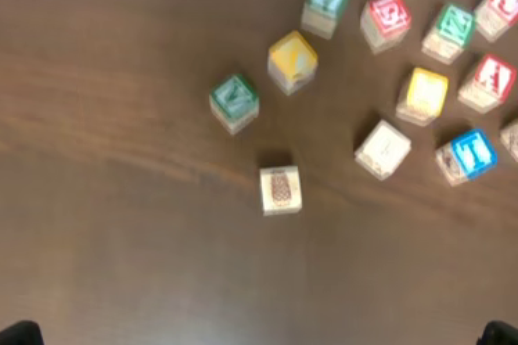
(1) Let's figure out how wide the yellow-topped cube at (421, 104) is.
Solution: 3 cm.
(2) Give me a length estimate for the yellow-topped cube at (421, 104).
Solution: 4 cm.
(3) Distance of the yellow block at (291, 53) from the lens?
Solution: 37 cm.
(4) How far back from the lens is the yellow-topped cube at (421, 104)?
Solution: 37 cm.
